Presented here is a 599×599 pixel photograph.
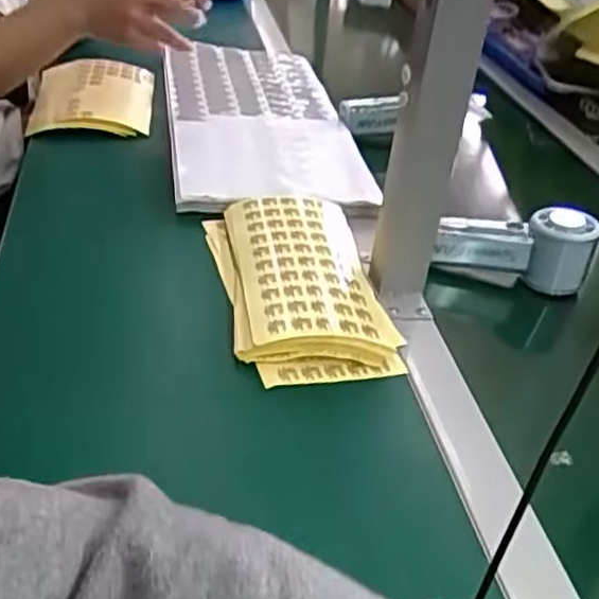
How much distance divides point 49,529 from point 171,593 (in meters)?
0.04

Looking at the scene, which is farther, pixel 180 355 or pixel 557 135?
pixel 557 135

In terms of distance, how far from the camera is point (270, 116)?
87.8 cm

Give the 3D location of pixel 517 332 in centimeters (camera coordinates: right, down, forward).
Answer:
(20.0, 3.1, 70.4)

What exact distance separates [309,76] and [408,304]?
537 mm

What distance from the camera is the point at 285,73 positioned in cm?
102.8

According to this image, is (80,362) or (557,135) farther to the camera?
(557,135)

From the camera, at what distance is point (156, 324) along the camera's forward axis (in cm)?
82.1

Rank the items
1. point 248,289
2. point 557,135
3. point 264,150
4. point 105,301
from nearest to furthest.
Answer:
point 248,289
point 105,301
point 264,150
point 557,135

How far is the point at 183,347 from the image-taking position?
0.84 meters

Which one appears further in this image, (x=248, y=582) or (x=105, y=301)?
(x=105, y=301)

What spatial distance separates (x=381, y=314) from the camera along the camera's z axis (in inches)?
22.68

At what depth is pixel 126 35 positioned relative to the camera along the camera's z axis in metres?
0.82

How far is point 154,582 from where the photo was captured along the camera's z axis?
211mm

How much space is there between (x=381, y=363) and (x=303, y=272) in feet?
0.33

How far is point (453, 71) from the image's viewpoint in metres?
0.57

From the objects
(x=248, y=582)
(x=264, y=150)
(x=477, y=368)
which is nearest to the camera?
(x=248, y=582)

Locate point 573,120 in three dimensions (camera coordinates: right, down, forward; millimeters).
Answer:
(363, -235, 1051)

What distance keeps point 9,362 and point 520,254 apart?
603 millimetres

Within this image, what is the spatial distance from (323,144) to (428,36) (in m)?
0.40

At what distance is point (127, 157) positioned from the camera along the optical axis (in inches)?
32.24

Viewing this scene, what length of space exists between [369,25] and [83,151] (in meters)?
1.17

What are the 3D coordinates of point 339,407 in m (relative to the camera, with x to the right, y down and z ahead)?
(0.027, 0.072, 0.503)
